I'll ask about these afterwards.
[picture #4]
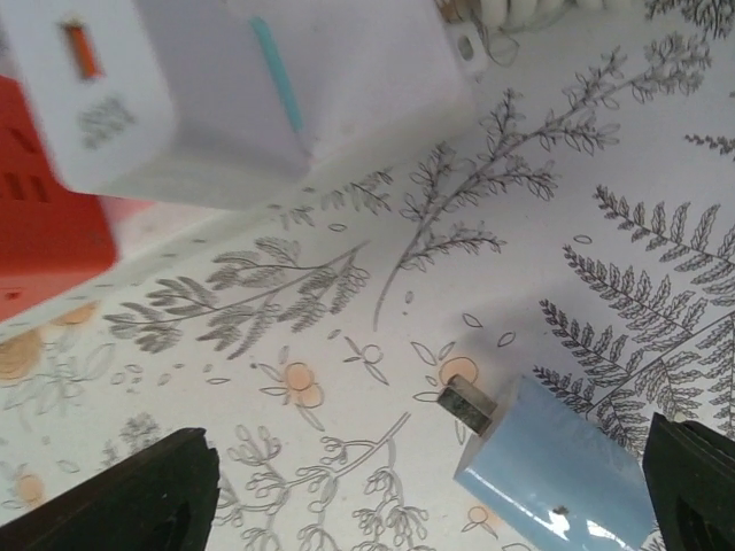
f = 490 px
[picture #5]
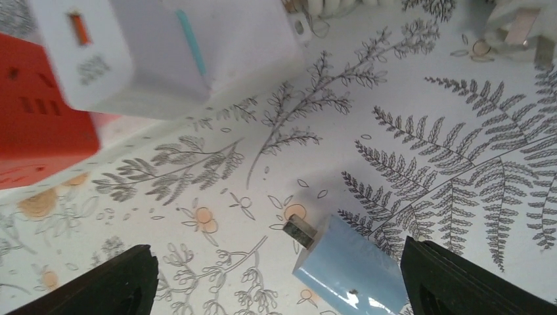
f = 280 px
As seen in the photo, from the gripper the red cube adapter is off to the left.
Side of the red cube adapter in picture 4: left.
